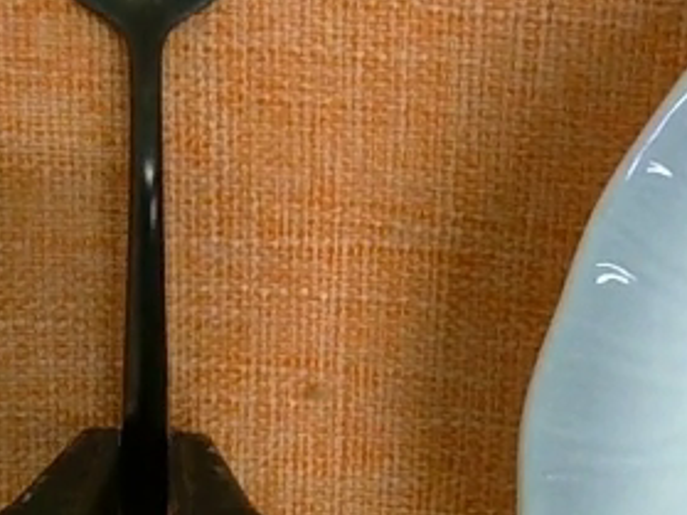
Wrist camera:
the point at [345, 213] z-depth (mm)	155
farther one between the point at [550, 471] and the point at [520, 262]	point at [520, 262]
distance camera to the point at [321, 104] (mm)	152
